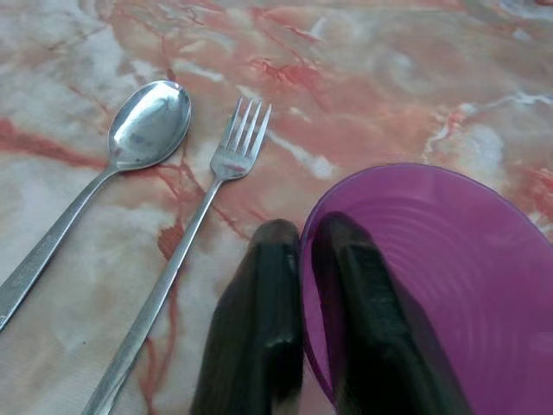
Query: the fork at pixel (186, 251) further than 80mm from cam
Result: Yep
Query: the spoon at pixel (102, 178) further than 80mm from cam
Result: Yep
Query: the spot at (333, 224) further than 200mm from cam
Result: Nope
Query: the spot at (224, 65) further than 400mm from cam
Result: Nope
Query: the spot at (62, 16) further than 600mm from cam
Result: Nope
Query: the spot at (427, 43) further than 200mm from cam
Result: Yep
